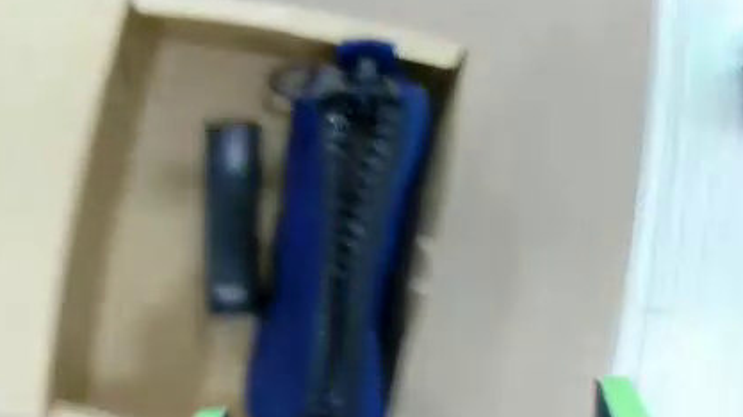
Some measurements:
<question>Suppose I mirror this picture across its vertical axis. Would the black stapler then appear on the right or left?</question>
<answer>Right.</answer>
<question>If this image were projected onto a see-through screen, is the black stapler on the left or right for viewers behind the screen?</question>
<answer>Right.</answer>
